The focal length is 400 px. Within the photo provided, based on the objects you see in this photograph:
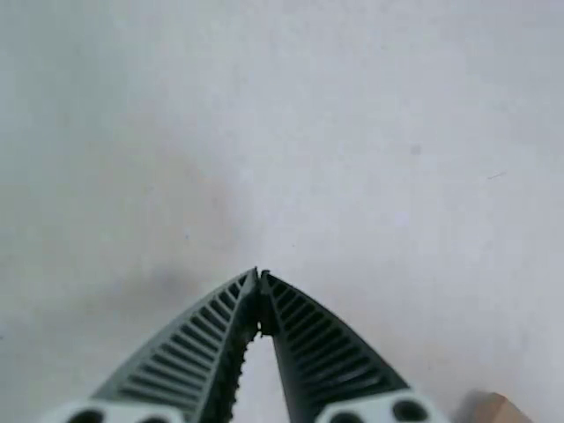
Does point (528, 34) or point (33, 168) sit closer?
point (33, 168)

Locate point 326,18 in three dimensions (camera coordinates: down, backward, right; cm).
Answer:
(-7.1, -14.9, 1.7)

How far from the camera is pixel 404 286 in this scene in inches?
5.74

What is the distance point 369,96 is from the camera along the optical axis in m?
0.148

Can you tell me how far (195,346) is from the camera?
90mm

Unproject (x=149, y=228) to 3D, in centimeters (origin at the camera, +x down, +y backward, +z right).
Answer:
(0.6, -13.2, -4.4)

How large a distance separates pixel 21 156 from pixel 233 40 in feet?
0.262

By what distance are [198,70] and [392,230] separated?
0.090 m

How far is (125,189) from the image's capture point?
0.132 m

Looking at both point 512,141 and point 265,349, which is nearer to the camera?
point 265,349

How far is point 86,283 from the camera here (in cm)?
12.6

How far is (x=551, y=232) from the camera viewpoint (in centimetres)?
15.8

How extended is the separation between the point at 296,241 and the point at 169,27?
3.45 inches

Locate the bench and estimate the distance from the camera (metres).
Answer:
(352, 132), 0.146 metres

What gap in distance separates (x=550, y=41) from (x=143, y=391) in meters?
0.204

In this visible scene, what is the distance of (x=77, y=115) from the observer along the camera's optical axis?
0.132 m

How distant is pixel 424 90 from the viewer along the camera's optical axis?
0.153 metres
